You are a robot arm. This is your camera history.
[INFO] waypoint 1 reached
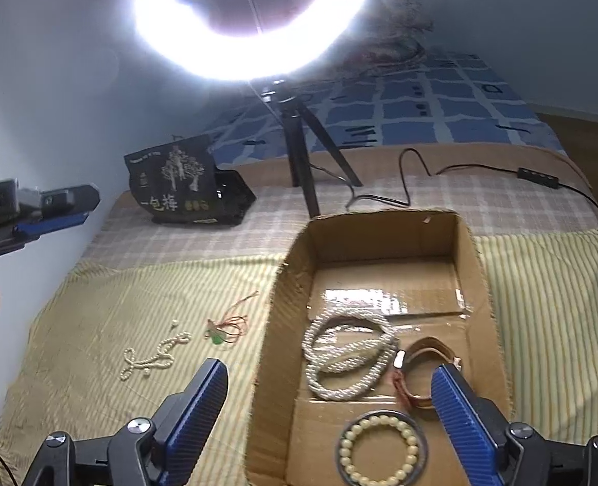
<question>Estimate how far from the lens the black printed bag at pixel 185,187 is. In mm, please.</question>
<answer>480 mm</answer>
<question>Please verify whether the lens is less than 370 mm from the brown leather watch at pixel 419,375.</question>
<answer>yes</answer>
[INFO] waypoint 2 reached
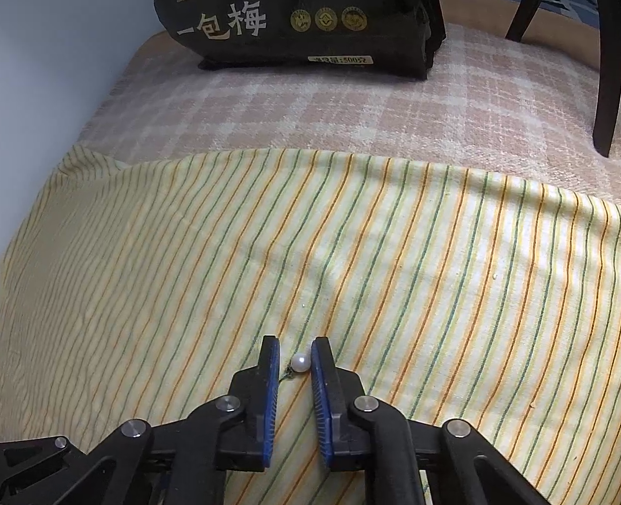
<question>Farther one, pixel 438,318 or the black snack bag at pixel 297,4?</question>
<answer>the black snack bag at pixel 297,4</answer>
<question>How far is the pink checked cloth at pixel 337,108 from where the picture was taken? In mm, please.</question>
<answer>171 mm</answer>
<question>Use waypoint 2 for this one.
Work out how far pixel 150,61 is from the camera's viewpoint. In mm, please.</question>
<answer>327 mm</answer>
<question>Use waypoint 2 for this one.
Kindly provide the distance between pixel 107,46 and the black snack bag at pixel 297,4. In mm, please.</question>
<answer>357 mm</answer>
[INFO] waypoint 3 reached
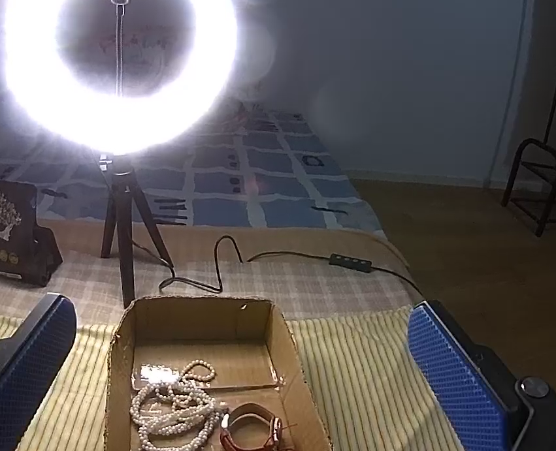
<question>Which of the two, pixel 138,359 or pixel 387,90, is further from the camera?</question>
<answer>pixel 387,90</answer>
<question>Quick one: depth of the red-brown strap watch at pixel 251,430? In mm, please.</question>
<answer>364 mm</answer>
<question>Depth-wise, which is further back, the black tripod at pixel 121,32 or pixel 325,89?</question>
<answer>pixel 325,89</answer>
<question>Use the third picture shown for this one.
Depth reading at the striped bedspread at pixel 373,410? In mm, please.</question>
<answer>399 mm</answer>
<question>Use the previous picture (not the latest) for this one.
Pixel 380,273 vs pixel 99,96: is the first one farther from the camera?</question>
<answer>no</answer>
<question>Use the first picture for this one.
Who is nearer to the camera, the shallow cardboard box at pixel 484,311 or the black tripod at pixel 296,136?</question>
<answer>the shallow cardboard box</answer>
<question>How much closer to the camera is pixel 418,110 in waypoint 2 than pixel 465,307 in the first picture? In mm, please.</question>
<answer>107 mm</answer>
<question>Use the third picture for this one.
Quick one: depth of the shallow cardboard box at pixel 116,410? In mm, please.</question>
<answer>314 mm</answer>
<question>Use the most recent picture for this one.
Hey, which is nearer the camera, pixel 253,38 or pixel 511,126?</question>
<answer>pixel 253,38</answer>
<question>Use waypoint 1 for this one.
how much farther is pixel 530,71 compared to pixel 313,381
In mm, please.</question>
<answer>852 mm</answer>
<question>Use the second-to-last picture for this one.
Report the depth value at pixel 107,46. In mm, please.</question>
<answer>300 mm</answer>
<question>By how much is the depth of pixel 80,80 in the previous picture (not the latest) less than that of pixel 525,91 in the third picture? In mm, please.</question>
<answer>1542 mm</answer>
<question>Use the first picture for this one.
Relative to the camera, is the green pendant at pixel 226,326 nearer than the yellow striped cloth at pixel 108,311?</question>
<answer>yes</answer>
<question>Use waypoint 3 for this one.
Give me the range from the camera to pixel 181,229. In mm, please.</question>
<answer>692 mm</answer>
